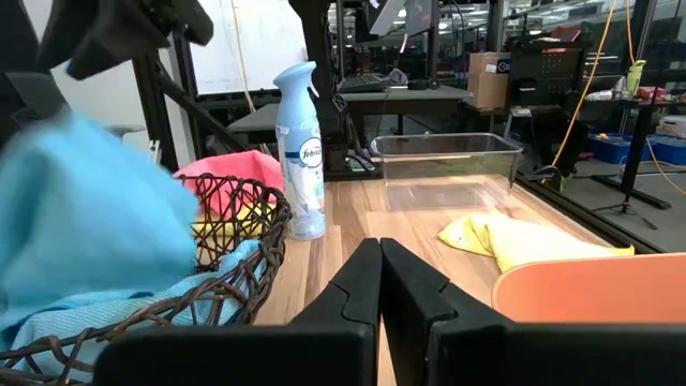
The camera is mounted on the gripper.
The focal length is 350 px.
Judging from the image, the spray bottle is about 24 centimetres long.
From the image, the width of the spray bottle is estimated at 6 centimetres.
